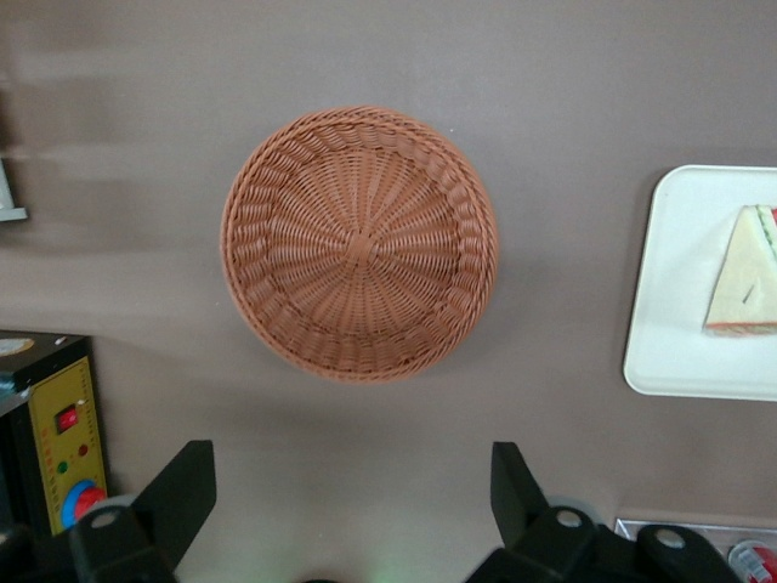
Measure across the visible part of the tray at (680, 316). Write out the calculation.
Actual size ≈ 26.9 cm
Edge pixels: (699, 397), (706, 167)
Size in the image = √((706 - 699)² + (397 - 167)²) = 230 px
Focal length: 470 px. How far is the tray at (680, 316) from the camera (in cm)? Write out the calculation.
Distance = focal length · actual size / size in the image = 470 · 26.9 / 230 = 55.0 cm
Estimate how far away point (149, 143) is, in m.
0.534
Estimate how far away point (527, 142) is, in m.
0.508
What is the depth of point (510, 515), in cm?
12.3
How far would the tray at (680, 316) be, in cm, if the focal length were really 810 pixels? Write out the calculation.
Distance = focal length · actual size / size in the image = 810 · 26.9 / 230 = 94.7 cm
